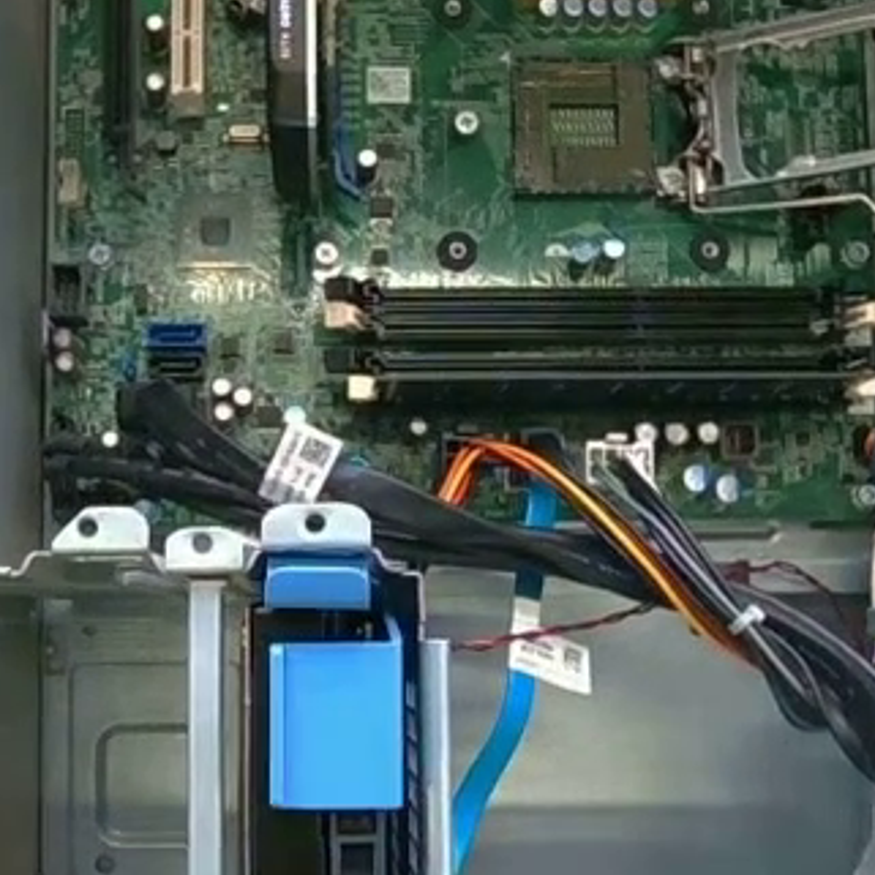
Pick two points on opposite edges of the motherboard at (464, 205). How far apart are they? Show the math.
Physical size: about 24.2 cm
Opposite edges: (55, 205), (865, 205)
Size in pixels = 865 - 55 = 810 px
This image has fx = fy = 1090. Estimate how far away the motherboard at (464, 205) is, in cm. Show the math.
Distance = focal length * physical size / size in pixels = 1090 * 24.2 / 810 = 32.6 cm
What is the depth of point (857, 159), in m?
0.30
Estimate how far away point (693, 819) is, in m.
0.33
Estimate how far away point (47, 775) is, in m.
0.33
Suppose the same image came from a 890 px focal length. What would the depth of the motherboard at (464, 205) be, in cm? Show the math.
Distance = focal length * physical size / size in pixels = 890 * 24.2 / 810 = 26.6 cm
